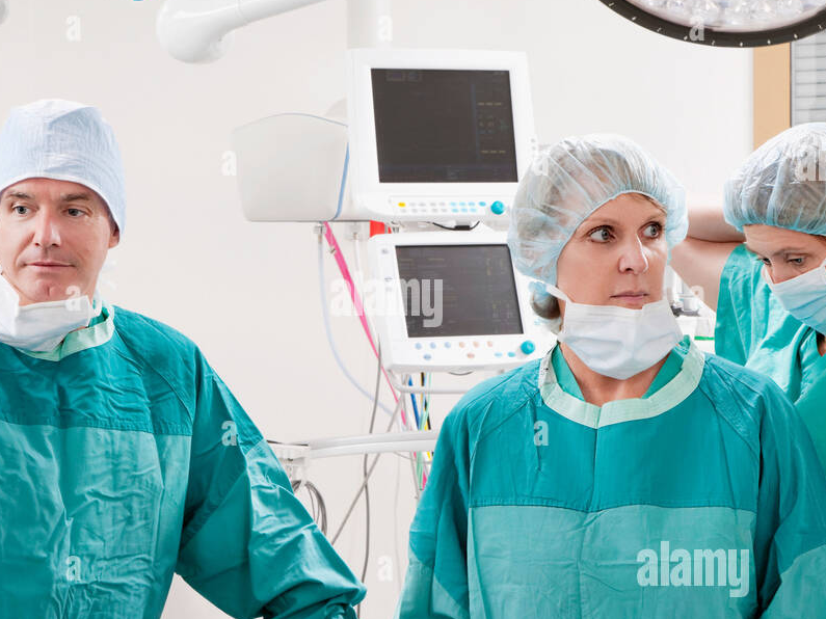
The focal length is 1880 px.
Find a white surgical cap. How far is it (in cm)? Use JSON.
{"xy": [824, 192], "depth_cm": 239.6}
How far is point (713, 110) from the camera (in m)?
4.433
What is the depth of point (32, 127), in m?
2.342
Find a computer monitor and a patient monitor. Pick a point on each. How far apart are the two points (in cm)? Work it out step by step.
Computer monitor: at (449, 303), depth ≈ 348.0 cm
Patient monitor: at (398, 143), depth ≈ 349.6 cm
Gap in the image plane ≈ 31.3 cm
Depth gap = 349.6 − 348.0 = 1.6 cm
Total distance = √(gap in the image plane² + depth gap²) = √(31.3² + 1.6²) = 31.3 cm
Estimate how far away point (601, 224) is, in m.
2.292
